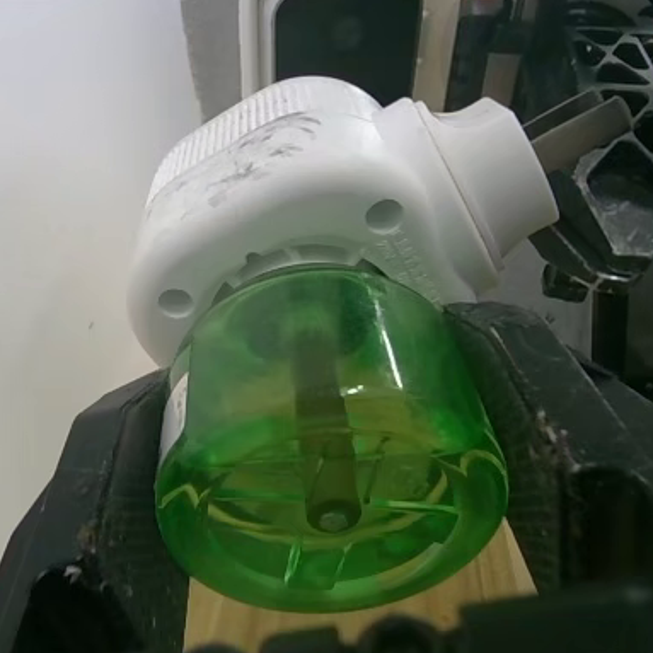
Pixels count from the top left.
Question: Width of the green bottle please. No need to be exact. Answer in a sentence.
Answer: A grasp on the green bottle requires a jaw opening of about 4 cm.

